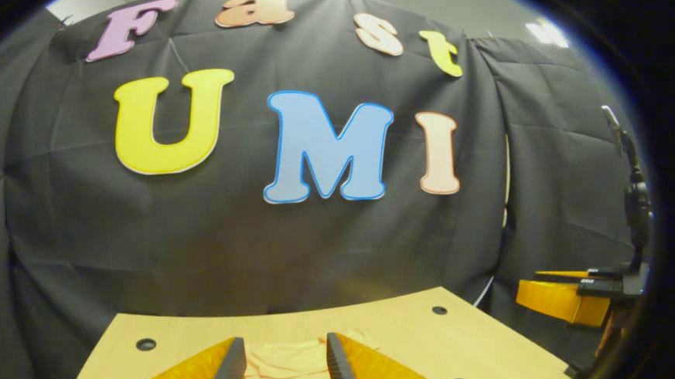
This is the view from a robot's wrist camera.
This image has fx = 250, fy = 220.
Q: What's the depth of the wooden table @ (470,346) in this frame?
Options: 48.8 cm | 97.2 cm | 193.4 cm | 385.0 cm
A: 48.8 cm
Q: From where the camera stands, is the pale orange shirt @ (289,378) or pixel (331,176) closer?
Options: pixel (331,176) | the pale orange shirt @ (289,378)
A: the pale orange shirt @ (289,378)
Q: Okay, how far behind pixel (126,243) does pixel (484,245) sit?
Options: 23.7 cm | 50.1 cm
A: 50.1 cm
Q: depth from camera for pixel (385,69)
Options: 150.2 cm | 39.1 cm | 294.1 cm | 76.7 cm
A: 76.7 cm
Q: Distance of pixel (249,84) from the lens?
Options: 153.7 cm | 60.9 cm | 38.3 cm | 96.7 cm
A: 60.9 cm
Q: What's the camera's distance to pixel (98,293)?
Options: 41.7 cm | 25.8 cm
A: 41.7 cm
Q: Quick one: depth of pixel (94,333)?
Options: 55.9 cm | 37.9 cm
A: 37.9 cm
